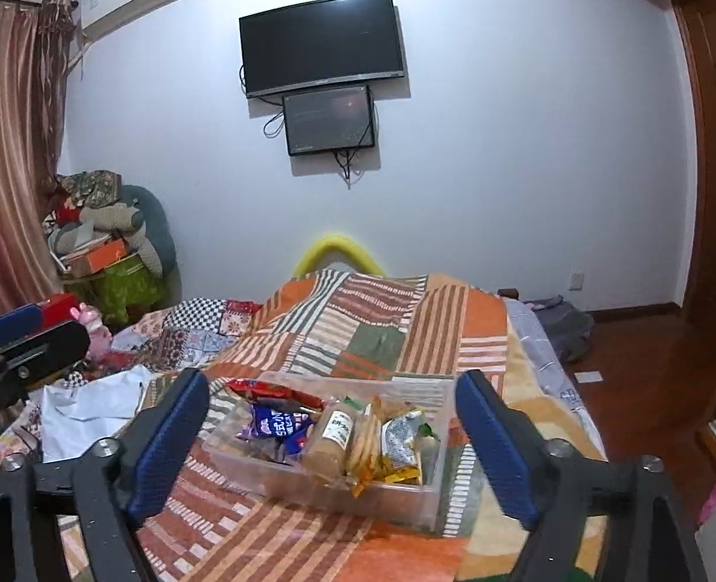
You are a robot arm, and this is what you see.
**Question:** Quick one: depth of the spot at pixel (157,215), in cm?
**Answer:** 167 cm

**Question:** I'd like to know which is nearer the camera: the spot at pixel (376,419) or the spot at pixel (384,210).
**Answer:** the spot at pixel (376,419)

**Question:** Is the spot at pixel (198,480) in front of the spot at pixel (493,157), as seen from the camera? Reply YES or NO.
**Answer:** YES

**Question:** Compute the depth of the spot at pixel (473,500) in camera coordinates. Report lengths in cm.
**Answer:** 32 cm

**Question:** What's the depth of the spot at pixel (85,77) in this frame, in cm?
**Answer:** 146 cm

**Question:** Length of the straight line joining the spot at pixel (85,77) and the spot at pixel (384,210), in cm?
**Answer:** 206 cm

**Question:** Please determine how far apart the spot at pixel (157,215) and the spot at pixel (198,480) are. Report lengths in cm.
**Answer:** 168 cm

